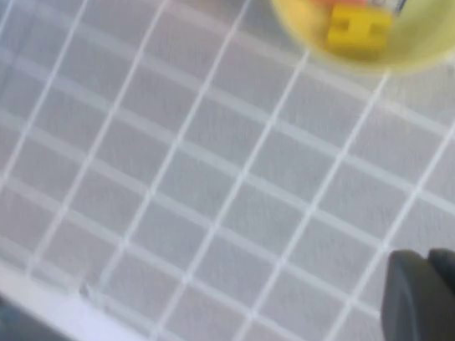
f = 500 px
Distance between the yellow bowl at (441, 17) and the yellow block at (360, 28) please
Answer in centimetres.
4.6 cm.
Does the yellow block at (360, 28) fit in 8.4 cm of space side to side? Write 1 for yes and 0 for no.
1
Depth reading at the yellow bowl? Answer in centimetres.
28.9 cm.
